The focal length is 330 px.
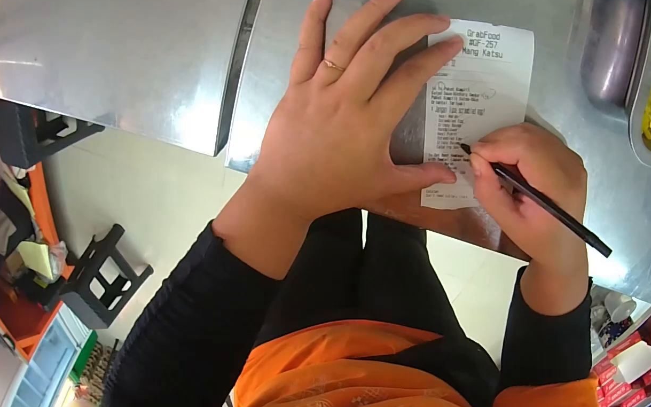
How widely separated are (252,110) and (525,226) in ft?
0.735

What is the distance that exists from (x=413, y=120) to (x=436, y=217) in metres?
0.093

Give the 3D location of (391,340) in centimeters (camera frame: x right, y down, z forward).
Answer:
(9.1, 19.6, 43.2)

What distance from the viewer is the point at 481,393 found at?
349 mm

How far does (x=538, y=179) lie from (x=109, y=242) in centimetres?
183.9

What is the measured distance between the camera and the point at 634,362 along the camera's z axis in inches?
31.64

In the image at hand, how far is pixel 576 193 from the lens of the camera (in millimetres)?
170

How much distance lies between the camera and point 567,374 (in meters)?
0.268

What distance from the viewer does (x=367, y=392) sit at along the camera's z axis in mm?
278

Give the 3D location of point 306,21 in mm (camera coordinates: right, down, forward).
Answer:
(-16, -122, 196)

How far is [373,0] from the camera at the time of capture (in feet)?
0.563

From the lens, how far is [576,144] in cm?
21.4

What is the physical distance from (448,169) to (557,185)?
9.0 cm

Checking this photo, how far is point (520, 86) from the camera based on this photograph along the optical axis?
0.656ft

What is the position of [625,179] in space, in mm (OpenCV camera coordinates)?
(286, -30, 217)

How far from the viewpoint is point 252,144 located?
9.90 inches
